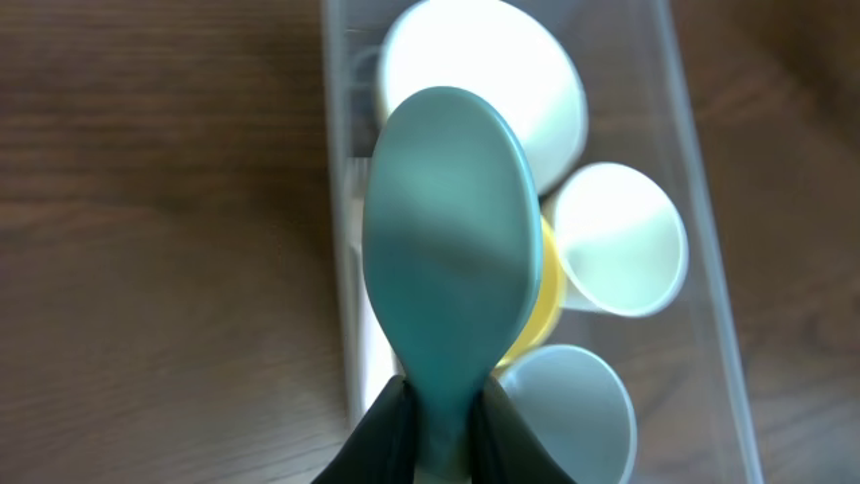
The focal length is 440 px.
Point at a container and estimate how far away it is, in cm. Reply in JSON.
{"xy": [669, 350], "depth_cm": 32.2}
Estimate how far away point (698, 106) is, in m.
0.38
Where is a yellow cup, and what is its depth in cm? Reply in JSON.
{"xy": [554, 289], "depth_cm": 19.9}
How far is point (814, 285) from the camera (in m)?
0.38
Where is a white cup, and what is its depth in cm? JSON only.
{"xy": [610, 213], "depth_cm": 25.3}
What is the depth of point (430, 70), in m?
0.25
